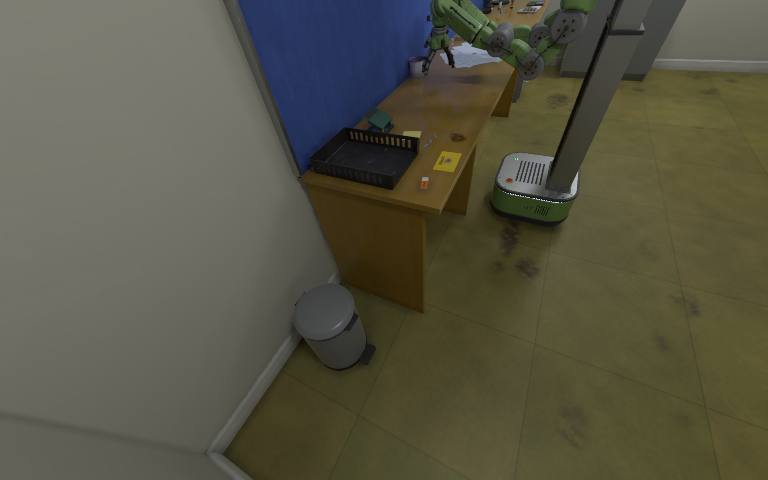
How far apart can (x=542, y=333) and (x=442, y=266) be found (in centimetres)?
59.0

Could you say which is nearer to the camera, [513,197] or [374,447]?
[374,447]

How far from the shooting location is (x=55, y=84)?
502 mm

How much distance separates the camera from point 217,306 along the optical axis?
0.94m

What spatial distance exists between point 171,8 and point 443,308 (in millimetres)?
1440

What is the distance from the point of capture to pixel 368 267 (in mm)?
1367

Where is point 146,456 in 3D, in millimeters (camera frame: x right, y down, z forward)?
(-643, 586, 760)

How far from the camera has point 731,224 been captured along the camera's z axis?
1.63 metres

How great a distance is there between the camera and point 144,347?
0.76 metres

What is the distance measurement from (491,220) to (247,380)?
161.5 cm

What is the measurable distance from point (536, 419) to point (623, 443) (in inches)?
11.45

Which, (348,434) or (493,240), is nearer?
(348,434)

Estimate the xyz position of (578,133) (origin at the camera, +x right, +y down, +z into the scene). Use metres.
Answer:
(0.946, -0.518, 1.365)

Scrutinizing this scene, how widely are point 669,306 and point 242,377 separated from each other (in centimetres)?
197.1

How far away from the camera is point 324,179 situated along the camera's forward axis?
3.450 feet

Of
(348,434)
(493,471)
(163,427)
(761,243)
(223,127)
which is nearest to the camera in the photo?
(223,127)

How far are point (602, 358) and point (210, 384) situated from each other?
158.9 cm

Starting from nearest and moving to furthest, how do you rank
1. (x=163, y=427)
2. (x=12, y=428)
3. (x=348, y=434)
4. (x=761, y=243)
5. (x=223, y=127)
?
(x=12, y=428)
(x=223, y=127)
(x=163, y=427)
(x=348, y=434)
(x=761, y=243)

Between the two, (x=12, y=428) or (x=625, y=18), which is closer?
(x=12, y=428)

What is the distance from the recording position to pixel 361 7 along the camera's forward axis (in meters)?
1.14

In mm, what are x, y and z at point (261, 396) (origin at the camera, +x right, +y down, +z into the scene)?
(-551, 704, 1262)

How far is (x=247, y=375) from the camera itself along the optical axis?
45.75 inches

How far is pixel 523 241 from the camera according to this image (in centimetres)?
170.6
